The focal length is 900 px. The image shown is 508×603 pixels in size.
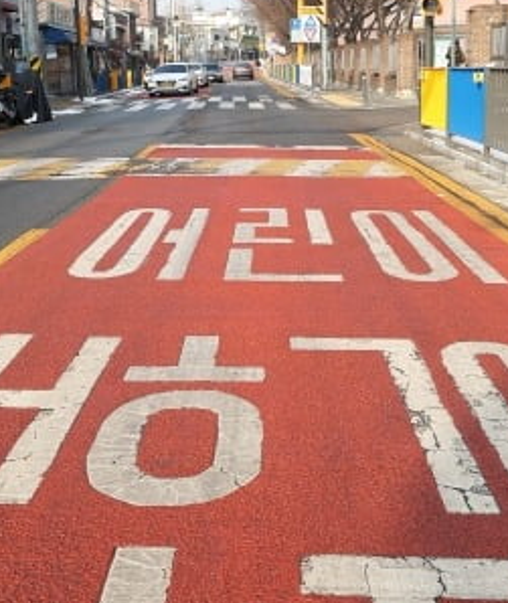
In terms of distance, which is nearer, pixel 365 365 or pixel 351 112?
pixel 365 365

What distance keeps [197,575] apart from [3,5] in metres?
43.4

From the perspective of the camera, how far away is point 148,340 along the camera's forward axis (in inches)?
189

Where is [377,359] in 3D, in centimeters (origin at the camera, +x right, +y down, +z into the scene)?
(61, 27, 454)

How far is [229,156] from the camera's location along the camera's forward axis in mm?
13822

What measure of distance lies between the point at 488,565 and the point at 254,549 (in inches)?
27.4

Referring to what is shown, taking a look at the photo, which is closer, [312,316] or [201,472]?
[201,472]

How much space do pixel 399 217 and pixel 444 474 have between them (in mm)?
5554

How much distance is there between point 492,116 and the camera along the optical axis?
1214 cm

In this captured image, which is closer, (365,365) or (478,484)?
(478,484)

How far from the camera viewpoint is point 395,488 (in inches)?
126

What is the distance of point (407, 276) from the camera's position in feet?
20.5

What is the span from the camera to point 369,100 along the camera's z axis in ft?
101

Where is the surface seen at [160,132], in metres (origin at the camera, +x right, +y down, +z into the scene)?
(-1.99, -3.64, 19.00)

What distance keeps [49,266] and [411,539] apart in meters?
4.33

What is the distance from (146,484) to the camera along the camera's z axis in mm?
3228

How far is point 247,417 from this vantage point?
3.82 m

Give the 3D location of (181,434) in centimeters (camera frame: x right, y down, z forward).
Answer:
(-29, 51, 365)

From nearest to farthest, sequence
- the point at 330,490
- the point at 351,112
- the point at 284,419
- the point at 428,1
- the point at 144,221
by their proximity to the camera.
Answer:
1. the point at 330,490
2. the point at 284,419
3. the point at 144,221
4. the point at 428,1
5. the point at 351,112

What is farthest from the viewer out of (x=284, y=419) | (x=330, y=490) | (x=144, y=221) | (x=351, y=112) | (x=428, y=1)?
(x=351, y=112)

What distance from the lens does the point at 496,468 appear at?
334cm

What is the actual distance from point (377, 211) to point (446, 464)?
19.0 ft

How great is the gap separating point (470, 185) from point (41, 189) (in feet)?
16.9
